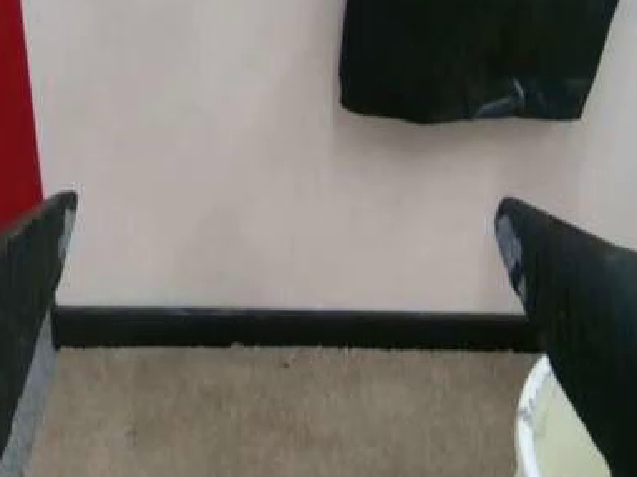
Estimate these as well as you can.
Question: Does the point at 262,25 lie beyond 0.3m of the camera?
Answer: yes

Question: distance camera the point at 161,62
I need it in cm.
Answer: roughly 62.3cm

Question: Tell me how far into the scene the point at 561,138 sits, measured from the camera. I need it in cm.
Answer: roughly 75.8cm

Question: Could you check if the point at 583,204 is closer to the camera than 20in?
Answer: no

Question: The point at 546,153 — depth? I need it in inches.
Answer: roughly 30.1in

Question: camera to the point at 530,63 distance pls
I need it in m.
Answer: roughly 0.671m

